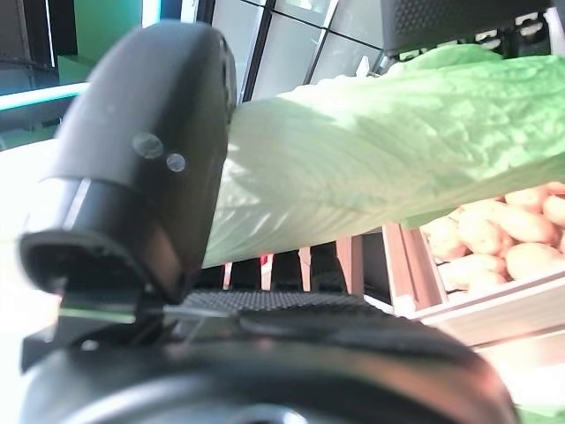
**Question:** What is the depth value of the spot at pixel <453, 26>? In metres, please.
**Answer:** 0.155 m

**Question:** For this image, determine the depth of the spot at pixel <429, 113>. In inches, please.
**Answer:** 4.6 in

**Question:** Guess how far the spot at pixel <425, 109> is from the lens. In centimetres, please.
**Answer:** 11.7 cm

